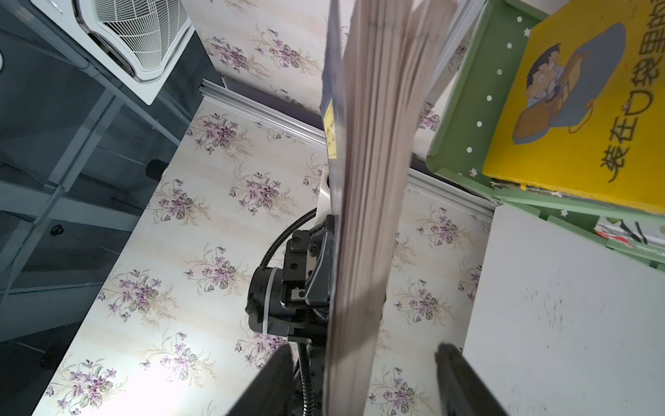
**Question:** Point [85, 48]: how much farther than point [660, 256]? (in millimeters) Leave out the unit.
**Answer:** 1503

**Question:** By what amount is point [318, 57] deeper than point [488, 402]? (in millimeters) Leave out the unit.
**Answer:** 587

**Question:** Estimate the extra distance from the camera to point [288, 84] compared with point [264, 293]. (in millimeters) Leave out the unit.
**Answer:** 445

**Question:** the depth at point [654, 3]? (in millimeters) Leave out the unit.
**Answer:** 134

